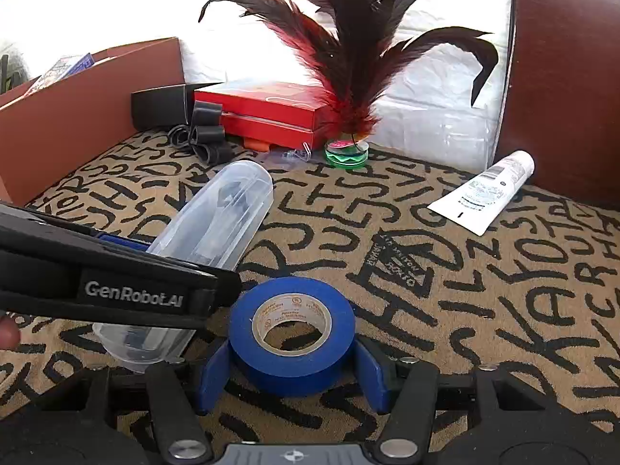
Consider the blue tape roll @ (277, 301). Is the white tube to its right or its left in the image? Right.
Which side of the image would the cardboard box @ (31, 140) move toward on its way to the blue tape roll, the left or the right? Right.
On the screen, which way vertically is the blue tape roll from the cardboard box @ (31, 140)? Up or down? Down.
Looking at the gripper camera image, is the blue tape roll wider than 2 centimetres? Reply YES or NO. YES.
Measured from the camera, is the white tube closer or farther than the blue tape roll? Farther.
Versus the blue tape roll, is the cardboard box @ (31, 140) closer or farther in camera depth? Farther.
